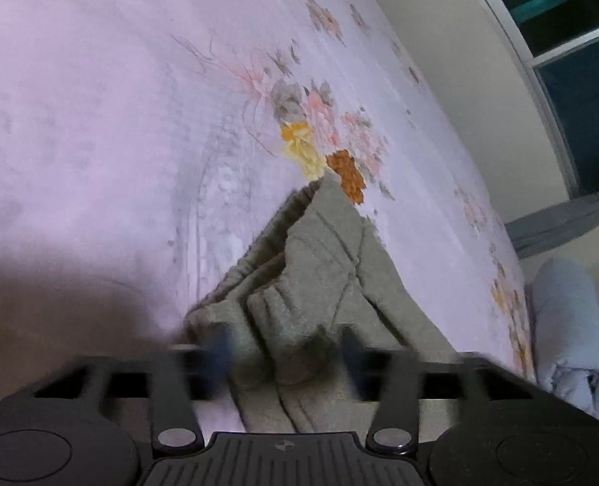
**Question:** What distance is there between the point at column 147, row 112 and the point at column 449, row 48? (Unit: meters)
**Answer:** 1.611

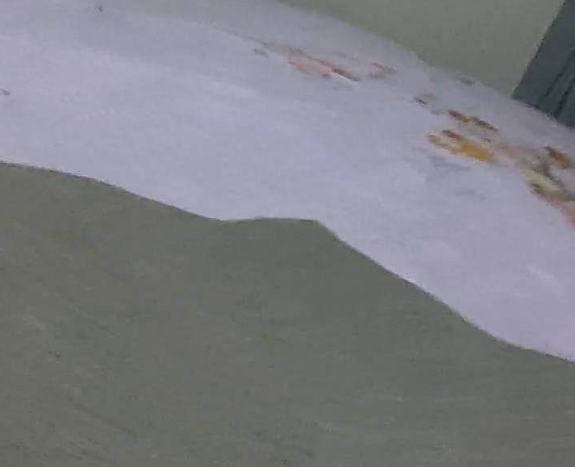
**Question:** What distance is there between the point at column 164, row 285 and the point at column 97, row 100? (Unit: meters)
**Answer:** 0.230

